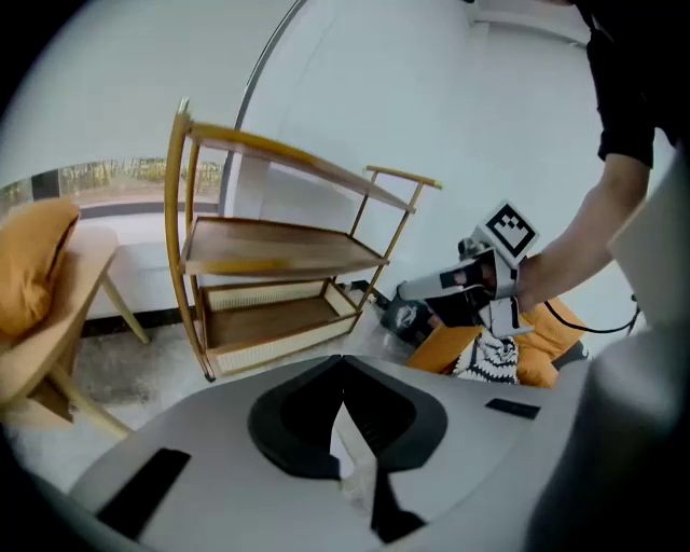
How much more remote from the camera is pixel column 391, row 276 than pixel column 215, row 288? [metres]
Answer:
By about 0.616 m.
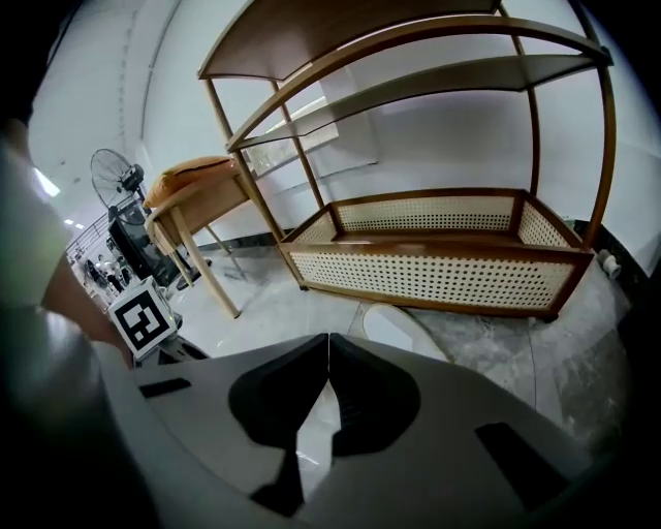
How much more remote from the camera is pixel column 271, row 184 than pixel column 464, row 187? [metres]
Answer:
By about 0.309 m.
